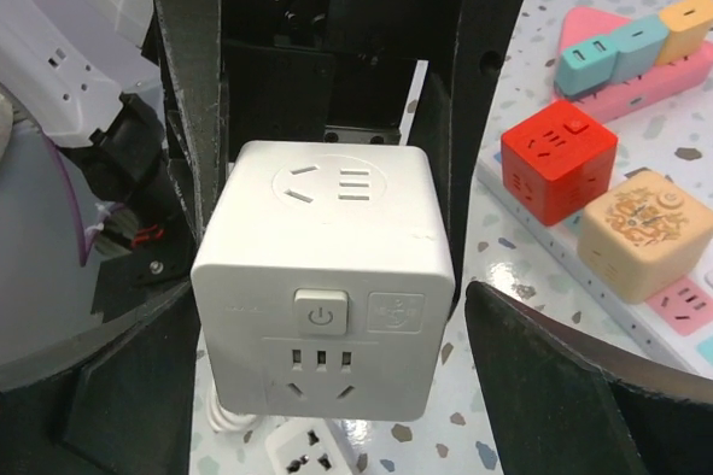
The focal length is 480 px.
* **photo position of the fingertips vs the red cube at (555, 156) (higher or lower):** Lower.
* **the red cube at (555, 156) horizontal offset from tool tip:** 155 mm to the right.
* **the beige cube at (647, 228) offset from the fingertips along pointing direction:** 105 mm.
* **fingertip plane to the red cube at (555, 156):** 174 mm.
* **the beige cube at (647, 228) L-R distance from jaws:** 190 mm to the right.
